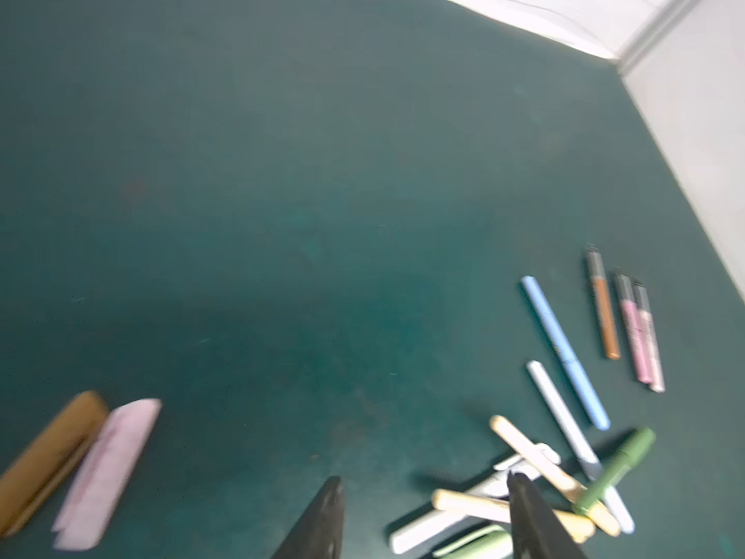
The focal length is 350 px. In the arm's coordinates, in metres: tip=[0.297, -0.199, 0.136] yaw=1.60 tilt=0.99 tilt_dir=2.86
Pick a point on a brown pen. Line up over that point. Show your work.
Brown pen: pixel (602, 294)
Spot straight below the gripper: (323, 491)
Gap right in the image: about 0.266 m
Gap up in the image: about 0.167 m
Image right, in the arm's axes = (cos(yaw), sin(yaw)) = (cos(1.60), sin(1.60)) = (-0.029, 1.000)
Image up, in the arm's axes = (-sin(yaw), cos(yaw)) = (-1.000, -0.029)
Move = gap right * image right + gap up * image up = 0.266 * (-0.029, 1.000) + 0.167 * (-1.000, -0.029) = (-0.175, 0.261) m
Target = tip + move = (0.297, -0.199) + (-0.175, 0.261) = (0.122, 0.062) m
Length of the move = sqrt((-0.175)^2 + 0.261^2) = 0.314 m
Lined up to begin with (within 0.02 m)? 0.314 >= 0.02, so no
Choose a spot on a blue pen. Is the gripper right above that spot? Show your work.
Blue pen: pixel (571, 364)
Spot straight below the gripper: (323, 491)
Gap right in the image: about 0.203 m
Gap up in the image: about 0.090 m
Image right, in the arm's axes = (cos(yaw), sin(yaw)) = (cos(1.60), sin(1.60)) = (-0.029, 1.000)
Image up, in the arm's axes = (-sin(yaw), cos(yaw)) = (-1.000, -0.029)
Move = gap right * image right + gap up * image up = 0.203 * (-0.029, 1.000) + 0.090 * (-1.000, -0.029) = (-0.096, 0.200) m
Target = tip + move = (0.297, -0.199) + (-0.096, 0.200) = (0.201, 0.001) m
Length of the move = sqrt((-0.096)^2 + 0.200^2) = 0.222 m
Lined up (within 0.02 m)? 0.222 >= 0.02, so no
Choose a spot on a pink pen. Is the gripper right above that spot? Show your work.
Pink pen: pixel (629, 312)
Spot straight below the gripper: (323, 491)
Gap right in the image: about 0.305 m
Gap up in the image: about 0.155 m
Image right, in the arm's axes = (cos(yaw), sin(yaw)) = (cos(1.60), sin(1.60)) = (-0.029, 1.000)
Image up, in the arm's axes = (-sin(yaw), cos(yaw)) = (-1.000, -0.029)
Move = gap right * image right + gap up * image up = 0.305 * (-0.029, 1.000) + 0.155 * (-1.000, -0.029) = (-0.164, 0.301) m
Target = tip + move = (0.297, -0.199) + (-0.164, 0.301) = (0.133, 0.102) m
Length of the move = sqrt((-0.164)^2 + 0.301^2) = 0.343 m
Lined up (within 0.02 m)? 0.343 >= 0.02, so no
